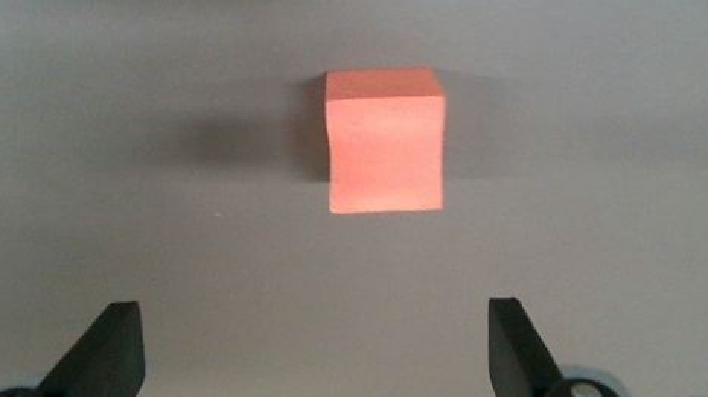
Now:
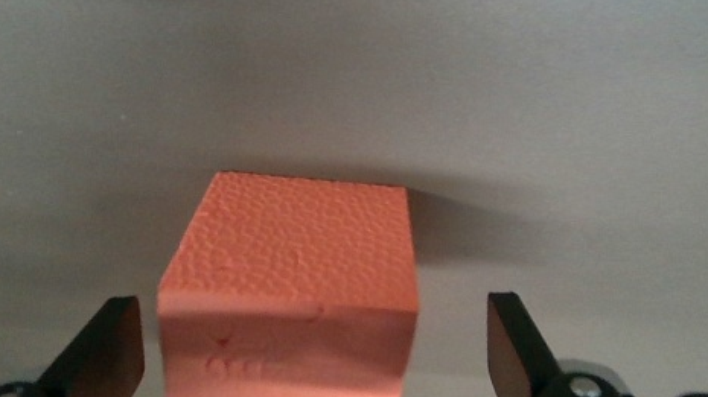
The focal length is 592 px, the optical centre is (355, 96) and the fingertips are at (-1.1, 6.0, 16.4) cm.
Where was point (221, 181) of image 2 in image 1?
[331, 77]
